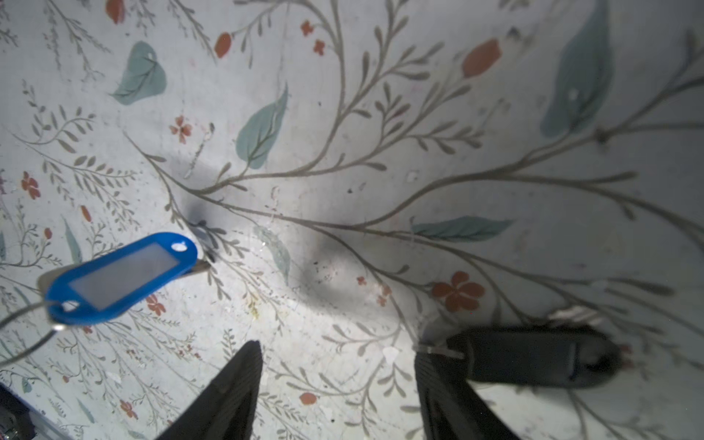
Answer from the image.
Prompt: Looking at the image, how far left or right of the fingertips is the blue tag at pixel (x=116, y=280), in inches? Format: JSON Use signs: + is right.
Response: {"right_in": -3.0}

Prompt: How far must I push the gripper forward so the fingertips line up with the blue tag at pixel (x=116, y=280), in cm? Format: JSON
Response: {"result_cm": 0.6}

